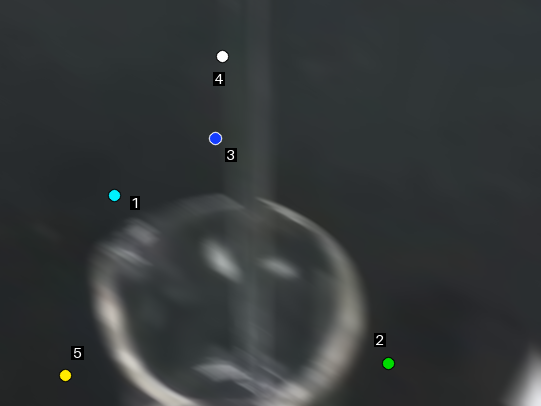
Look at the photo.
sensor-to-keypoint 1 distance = 38.9 cm
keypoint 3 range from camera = 41.0 cm
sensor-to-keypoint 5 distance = 33.8 cm
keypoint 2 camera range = 34.5 cm
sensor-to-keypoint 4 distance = 44.1 cm
